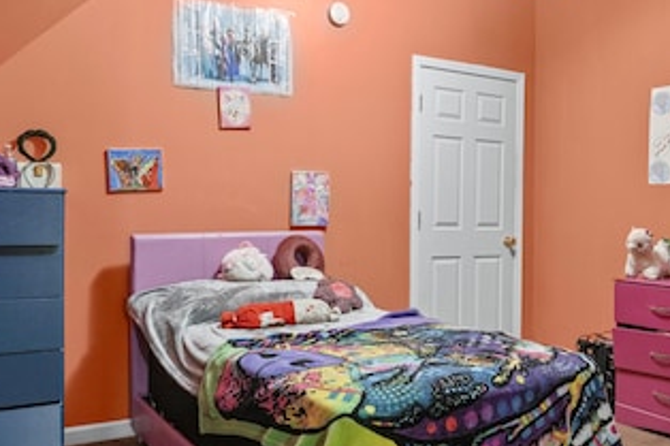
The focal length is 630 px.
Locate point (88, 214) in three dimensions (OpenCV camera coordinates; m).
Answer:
(-1.20, -0.05, 3.20)

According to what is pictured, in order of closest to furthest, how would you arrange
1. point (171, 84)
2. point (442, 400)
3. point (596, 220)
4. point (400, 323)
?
point (442, 400) → point (400, 323) → point (171, 84) → point (596, 220)

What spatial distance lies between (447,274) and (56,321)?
2.41 metres

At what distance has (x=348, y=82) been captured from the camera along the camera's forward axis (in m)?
3.85

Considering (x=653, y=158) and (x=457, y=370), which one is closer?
(x=457, y=370)

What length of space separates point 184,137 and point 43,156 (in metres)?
0.67

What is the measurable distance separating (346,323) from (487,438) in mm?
1077

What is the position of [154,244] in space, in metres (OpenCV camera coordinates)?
(-0.89, 0.10, 3.25)

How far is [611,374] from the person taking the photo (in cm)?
349

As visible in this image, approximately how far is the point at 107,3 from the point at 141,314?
5.09 ft

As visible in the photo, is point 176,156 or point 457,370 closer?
point 457,370

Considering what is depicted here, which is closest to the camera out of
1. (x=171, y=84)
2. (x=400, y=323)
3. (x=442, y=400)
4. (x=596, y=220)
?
(x=442, y=400)

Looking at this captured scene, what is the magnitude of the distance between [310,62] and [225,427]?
2.31m

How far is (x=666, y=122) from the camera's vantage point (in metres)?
3.54

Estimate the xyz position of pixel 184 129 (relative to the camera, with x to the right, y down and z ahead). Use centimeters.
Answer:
(-79, -50, 340)

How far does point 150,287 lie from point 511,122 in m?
2.68

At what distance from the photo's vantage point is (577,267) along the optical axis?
416 centimetres

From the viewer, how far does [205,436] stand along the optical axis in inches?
91.8

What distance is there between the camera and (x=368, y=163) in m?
3.93

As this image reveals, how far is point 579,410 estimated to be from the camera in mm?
1869

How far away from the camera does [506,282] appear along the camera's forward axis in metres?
4.42

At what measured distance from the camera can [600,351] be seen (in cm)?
357
